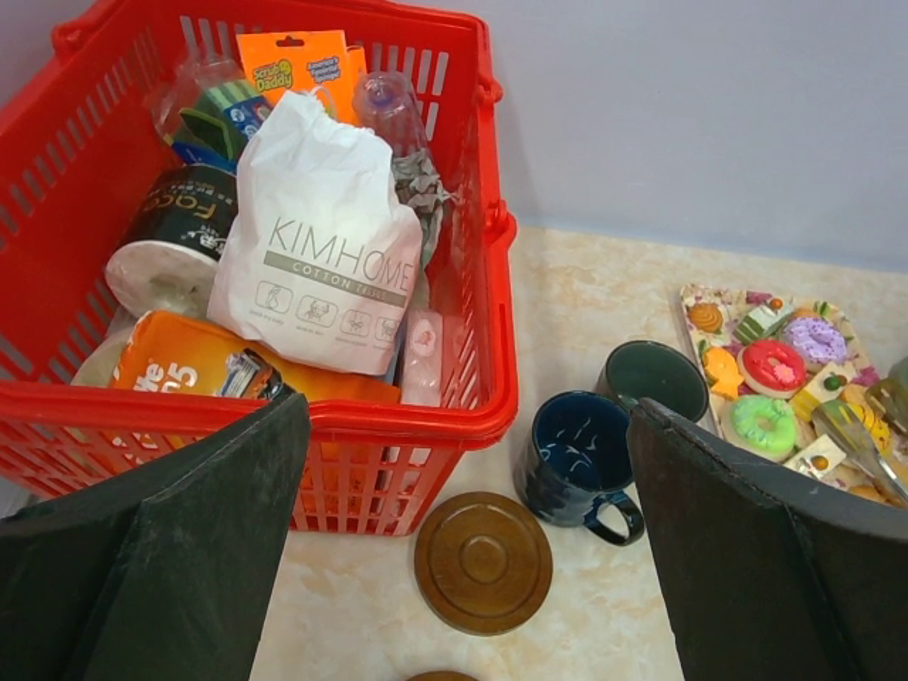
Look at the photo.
### How far forward is the dark-green mug at <641, 369>, measured from the fingertips along where the gripper points? (in centimeters)
The forward distance from the fingertips along the approach axis to the dark-green mug at <641, 369> is 22.5 centimeters.

### Along the gripper's forward direction, how far do the fingertips have left to the navy mug at <590, 454>? (in centimeters)
Looking down the gripper's axis, the fingertips are behind the navy mug at <590, 454> by 16.1 centimeters.

### Hey, is the white pouch within 30 centimeters of your fingertips right now? (yes/no)
Yes

### What lateral correction lines the TCP up with the navy mug at <590, 454>? (in centimeters)
The left-right offset of the navy mug at <590, 454> with respect to the end effector is 11.3 centimeters right.

